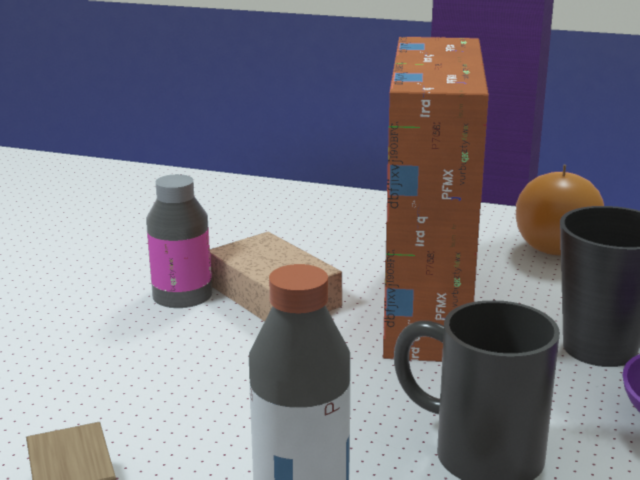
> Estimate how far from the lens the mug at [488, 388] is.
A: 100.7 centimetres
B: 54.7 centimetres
B: 54.7 centimetres
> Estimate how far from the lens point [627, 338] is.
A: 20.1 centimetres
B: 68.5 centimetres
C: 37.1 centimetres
B: 68.5 centimetres
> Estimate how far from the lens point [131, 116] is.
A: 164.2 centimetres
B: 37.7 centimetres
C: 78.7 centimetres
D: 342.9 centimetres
D: 342.9 centimetres
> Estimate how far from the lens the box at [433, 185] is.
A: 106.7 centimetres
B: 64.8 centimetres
B: 64.8 centimetres
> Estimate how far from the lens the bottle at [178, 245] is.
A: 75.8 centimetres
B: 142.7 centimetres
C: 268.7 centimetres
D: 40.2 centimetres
A: 75.8 centimetres
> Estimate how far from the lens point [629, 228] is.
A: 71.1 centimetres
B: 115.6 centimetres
A: 71.1 centimetres
